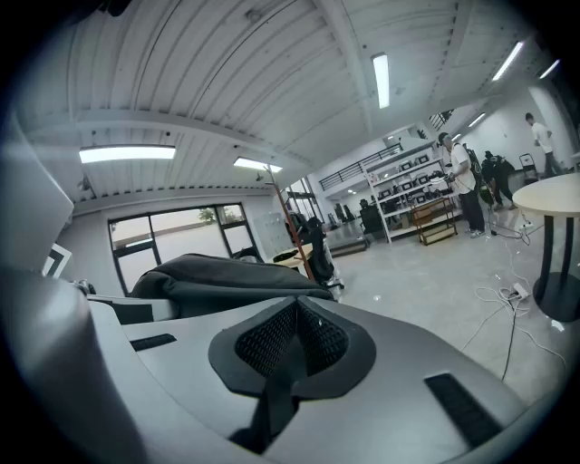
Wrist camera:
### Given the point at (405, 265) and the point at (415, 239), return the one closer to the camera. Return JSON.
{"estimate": "point at (405, 265)"}

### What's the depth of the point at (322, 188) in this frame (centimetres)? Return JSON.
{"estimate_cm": 558}

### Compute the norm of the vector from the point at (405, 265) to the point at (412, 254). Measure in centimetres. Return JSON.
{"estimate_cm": 39}

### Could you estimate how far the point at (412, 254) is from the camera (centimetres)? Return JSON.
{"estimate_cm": 178}

